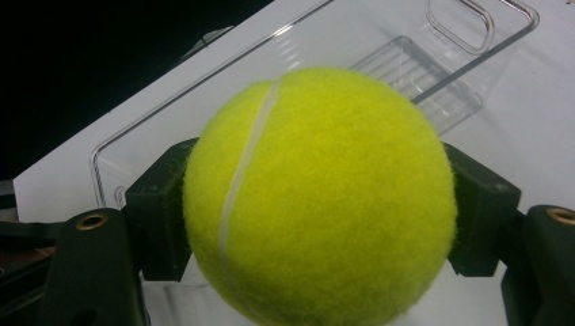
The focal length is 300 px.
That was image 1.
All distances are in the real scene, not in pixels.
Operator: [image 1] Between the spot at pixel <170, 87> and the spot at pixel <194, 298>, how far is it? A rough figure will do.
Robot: 21 cm
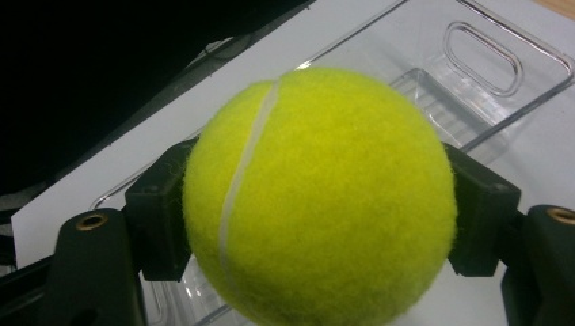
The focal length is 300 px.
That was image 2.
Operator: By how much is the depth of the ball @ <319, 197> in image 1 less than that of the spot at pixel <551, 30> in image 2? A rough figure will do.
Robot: 16 cm
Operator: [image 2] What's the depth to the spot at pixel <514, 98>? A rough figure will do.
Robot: 18 cm
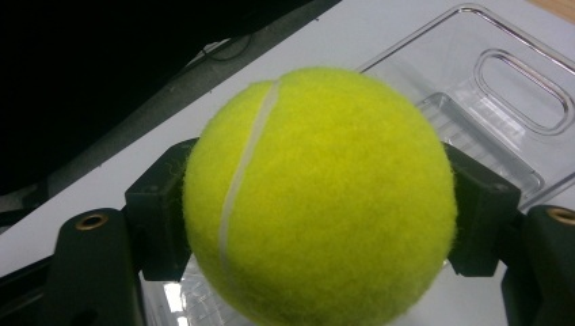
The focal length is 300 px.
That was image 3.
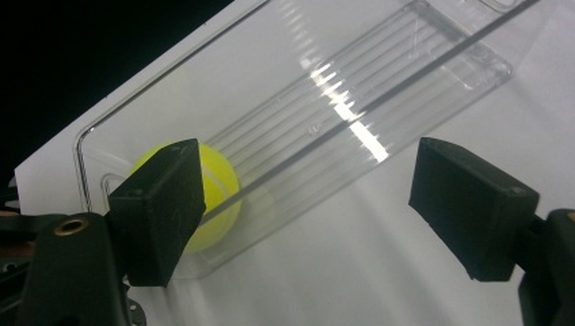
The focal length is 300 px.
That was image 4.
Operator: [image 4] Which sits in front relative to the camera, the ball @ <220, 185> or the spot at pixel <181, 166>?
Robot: the spot at pixel <181, 166>
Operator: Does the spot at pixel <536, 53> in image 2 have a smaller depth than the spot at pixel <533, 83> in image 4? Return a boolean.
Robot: true
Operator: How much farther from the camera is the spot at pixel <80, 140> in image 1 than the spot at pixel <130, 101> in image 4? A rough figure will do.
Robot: 13 cm
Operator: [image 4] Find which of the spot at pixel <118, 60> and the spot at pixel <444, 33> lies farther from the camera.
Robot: the spot at pixel <118, 60>
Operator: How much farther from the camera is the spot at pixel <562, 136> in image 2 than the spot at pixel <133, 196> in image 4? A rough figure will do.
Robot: 12 cm
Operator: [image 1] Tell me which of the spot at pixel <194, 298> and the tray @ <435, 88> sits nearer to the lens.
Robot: the tray @ <435, 88>
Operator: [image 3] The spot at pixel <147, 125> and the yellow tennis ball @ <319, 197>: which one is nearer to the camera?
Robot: the yellow tennis ball @ <319, 197>
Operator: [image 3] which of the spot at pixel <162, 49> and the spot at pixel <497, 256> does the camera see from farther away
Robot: the spot at pixel <162, 49>
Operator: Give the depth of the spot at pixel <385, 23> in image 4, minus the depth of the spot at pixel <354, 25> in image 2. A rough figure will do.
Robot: -6 cm
